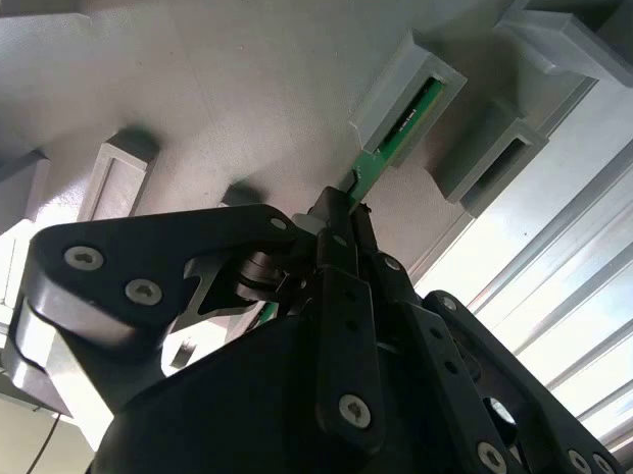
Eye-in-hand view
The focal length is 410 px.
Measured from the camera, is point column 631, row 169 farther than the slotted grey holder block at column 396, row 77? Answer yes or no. yes
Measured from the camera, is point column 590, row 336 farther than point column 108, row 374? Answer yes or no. yes
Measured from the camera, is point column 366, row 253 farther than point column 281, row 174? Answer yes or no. no
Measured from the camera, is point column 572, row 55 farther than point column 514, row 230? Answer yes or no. no
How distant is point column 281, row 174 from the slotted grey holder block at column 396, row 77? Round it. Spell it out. six centimetres
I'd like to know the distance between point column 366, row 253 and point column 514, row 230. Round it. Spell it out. nine centimetres
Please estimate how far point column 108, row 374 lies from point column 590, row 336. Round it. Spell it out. twenty-four centimetres
